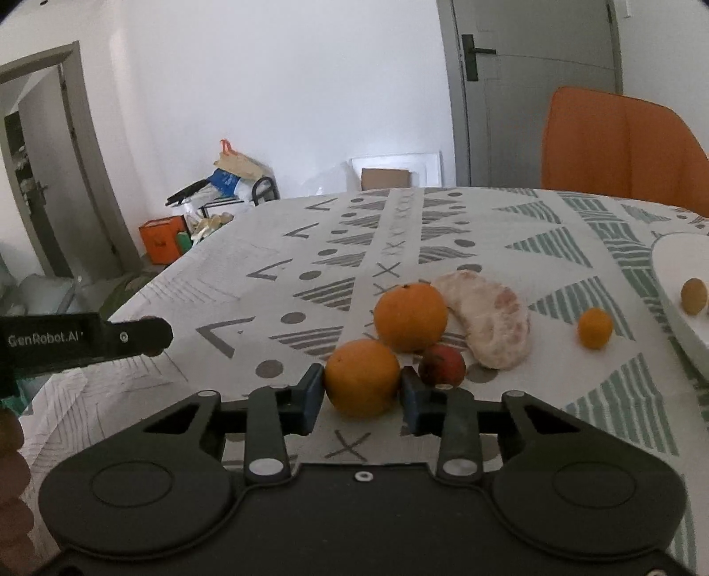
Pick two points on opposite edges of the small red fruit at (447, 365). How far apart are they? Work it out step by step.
Real size ≈ 2.3 cm
Opposite edges: (419, 364), (465, 366)
Size in pixels = √((465 − 419)² + (366 − 364)²) = 46 px
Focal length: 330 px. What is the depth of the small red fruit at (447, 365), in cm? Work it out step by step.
Depth = focal length × real size / size in pixels = 330 × 2.3 / 46 = 16.5 cm
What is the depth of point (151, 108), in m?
1.68
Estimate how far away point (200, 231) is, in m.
1.68
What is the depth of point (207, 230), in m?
1.69
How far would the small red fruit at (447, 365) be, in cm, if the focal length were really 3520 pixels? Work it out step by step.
Depth = focal length × real size / size in pixels = 3520 × 2.3 / 46 = 176.0 cm
